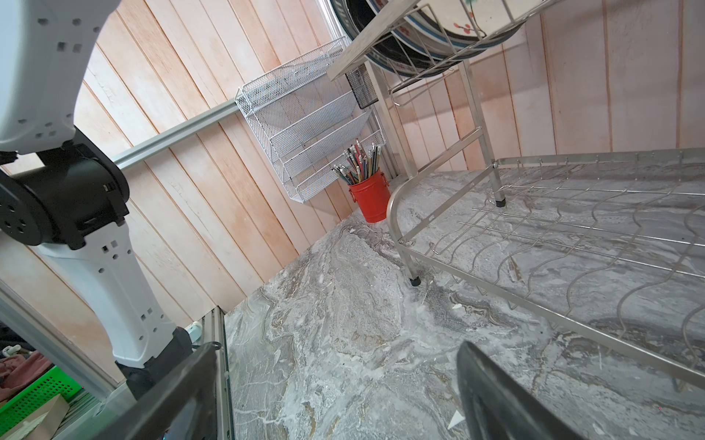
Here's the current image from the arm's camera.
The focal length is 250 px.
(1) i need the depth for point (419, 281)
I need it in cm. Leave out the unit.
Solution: 40.8
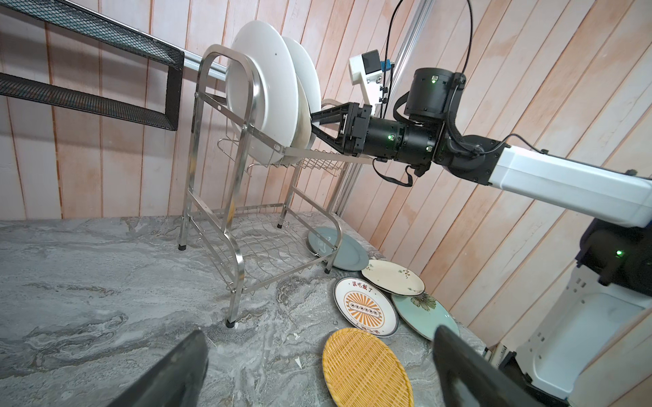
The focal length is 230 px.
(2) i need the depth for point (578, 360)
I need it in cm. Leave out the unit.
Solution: 35.3
